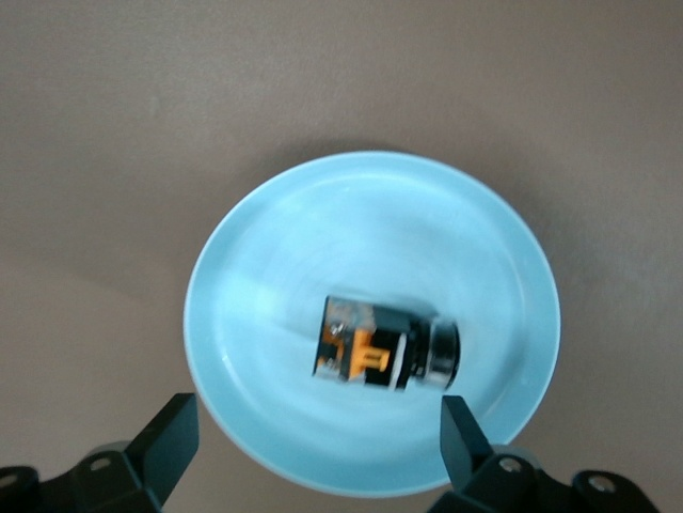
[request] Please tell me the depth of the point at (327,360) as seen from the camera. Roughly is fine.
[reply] 19 centimeters.
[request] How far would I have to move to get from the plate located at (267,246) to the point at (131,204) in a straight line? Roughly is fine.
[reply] 7 centimeters.
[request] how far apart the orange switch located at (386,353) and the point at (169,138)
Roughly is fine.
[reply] 15 centimeters.
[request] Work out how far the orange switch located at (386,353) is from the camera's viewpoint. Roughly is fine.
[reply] 19 centimeters.
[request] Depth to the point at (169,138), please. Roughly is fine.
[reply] 20 centimeters.
